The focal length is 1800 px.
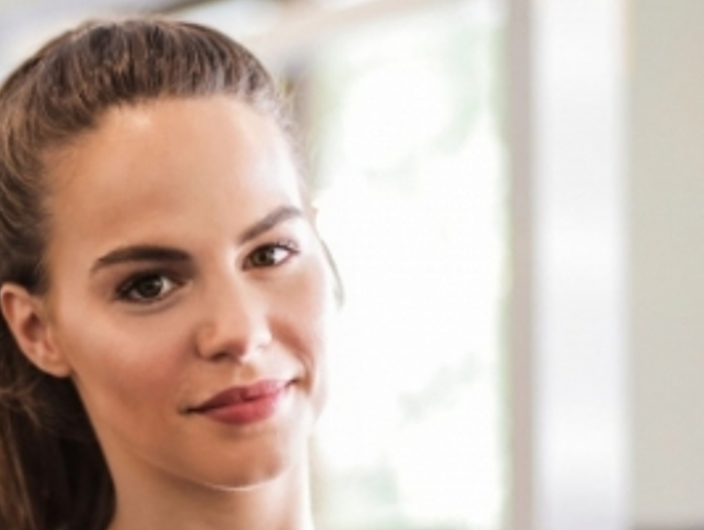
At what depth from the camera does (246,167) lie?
117cm

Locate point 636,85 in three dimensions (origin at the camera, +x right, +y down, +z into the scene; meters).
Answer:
(0.60, -0.37, 3.81)

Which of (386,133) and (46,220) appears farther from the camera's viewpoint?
(386,133)

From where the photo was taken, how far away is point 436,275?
163 inches

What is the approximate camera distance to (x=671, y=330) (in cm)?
372

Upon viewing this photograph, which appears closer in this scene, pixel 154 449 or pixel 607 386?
pixel 154 449

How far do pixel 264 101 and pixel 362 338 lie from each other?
302 cm

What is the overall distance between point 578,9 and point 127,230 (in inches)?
41.9

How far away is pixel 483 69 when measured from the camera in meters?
4.15

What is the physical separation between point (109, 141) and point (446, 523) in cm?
302

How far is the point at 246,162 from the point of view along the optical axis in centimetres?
118

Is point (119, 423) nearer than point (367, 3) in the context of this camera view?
Yes

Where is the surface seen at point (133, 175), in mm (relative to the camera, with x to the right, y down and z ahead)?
(-140, -57, 1158)

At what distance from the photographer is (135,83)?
121 cm

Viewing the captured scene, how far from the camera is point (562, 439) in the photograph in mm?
2034

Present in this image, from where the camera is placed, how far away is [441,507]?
13.5 ft

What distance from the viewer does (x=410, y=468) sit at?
4174 millimetres

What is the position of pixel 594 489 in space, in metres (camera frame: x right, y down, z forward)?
(0.28, 0.26, 2.07)

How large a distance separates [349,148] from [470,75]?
385 mm

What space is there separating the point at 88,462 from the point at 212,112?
0.30 meters

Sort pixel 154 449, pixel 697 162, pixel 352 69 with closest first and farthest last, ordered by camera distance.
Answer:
pixel 154 449 < pixel 697 162 < pixel 352 69

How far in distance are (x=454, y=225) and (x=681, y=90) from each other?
2.10 ft

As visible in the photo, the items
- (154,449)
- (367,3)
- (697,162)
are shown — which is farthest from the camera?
(697,162)
